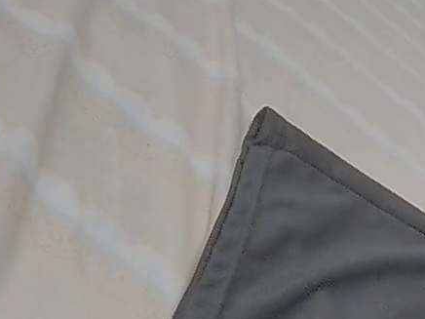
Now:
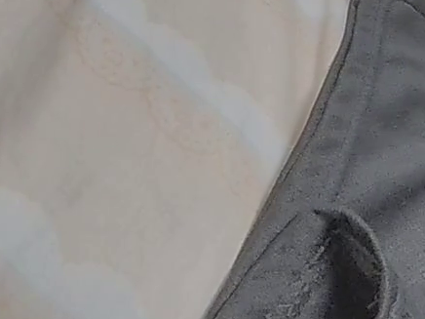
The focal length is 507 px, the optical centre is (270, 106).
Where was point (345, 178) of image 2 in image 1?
[225, 307]
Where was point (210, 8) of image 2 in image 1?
[123, 187]
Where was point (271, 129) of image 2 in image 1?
[172, 274]
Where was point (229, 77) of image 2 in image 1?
[139, 240]
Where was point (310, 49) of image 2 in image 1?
[203, 207]
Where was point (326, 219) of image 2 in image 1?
out of view
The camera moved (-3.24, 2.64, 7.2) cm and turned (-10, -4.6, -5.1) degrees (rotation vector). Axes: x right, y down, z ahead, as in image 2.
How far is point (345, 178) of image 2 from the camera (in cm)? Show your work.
Same point in image 1: (225, 307)
Lens distortion: too large to triangulate
Depth ≈ 16.5 cm
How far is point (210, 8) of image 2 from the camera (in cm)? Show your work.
Same point in image 1: (123, 187)
Lens distortion: small
Corrected for the turn = (123, 187) rotated by (10, 4.6, 5.1) degrees = (165, 86)
Disparity in y = 86 − 8 = 78 px
Pixels from centre = 86 − 106 = -20 px
Depth = (focal length × move down − pixels from centre × move ahead) / disparity = (507 × 2.64 − (-20) × 7.2) / 78 = (1338.48 − (-144)) / 78 = 1482.48 / 78 = 19.0 cm
